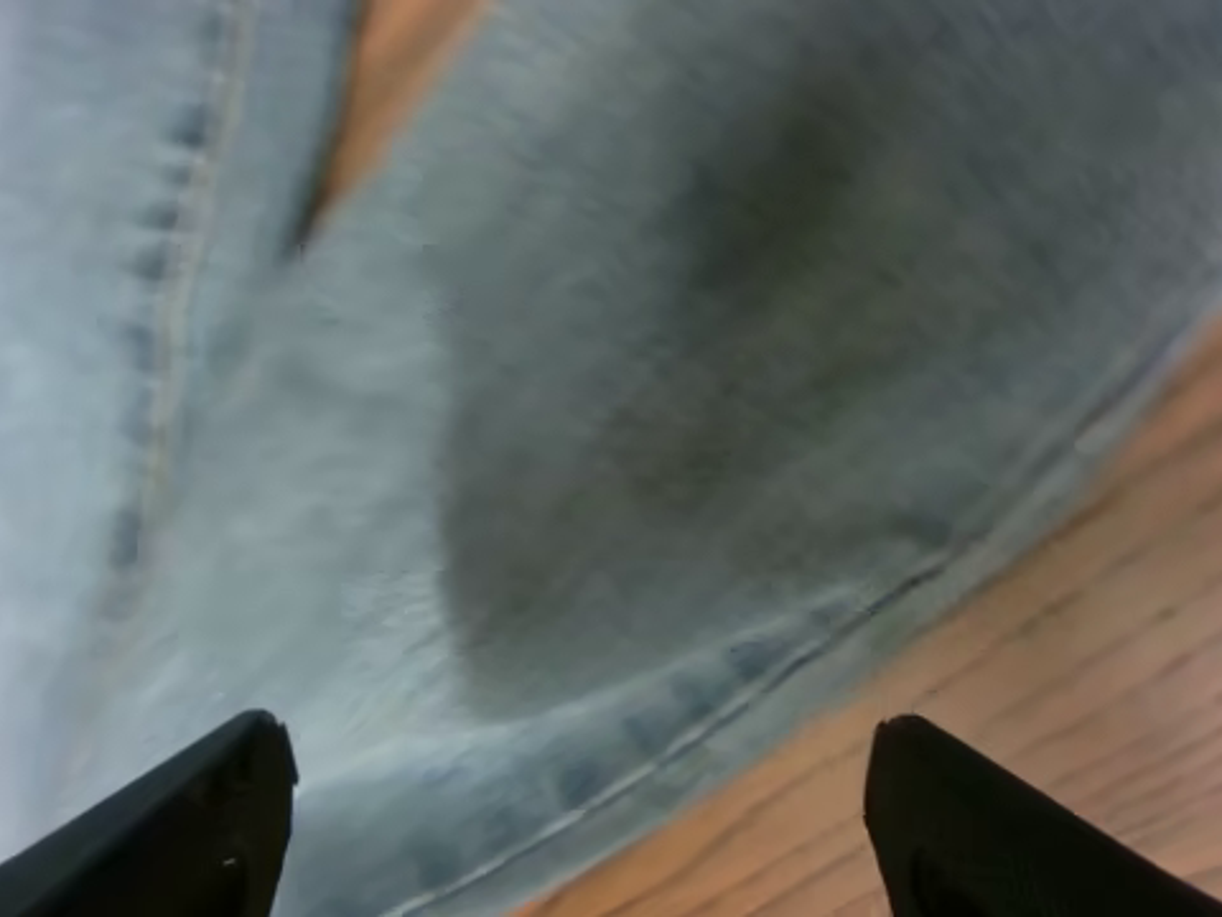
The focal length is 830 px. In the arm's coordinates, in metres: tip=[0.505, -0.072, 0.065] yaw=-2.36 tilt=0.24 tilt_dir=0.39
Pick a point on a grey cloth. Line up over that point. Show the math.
Grey cloth: at (510, 485)
Where the gripper would land: (661, 520)
Offset right in the picture ≈ -0.031 m
Offset up in the picture ≈ 0.004 m
Picture right, in the arm's axes = (cos(yaw), sin(yaw)) = (cos(-2.36), sin(-2.36)) = (-0.710, -0.704)
Picture up, in the arm's axes = (-sin(yaw), cos(yaw)) = (0.704, -0.710)
Move = offset right × picture right + offset up × picture up = -0.031 × (-0.710, -0.704) + 0.004 × (0.704, -0.710) = (0.025, 0.019) m
Target = tip + move = (0.505, -0.072) + (0.025, 0.019) = (0.530, -0.053) m
Distance to move = √(0.025² + 0.019²) = 0.031 m
Lined up before moving (within 0.02 m)? 0.031 ≥ 0.02, so no
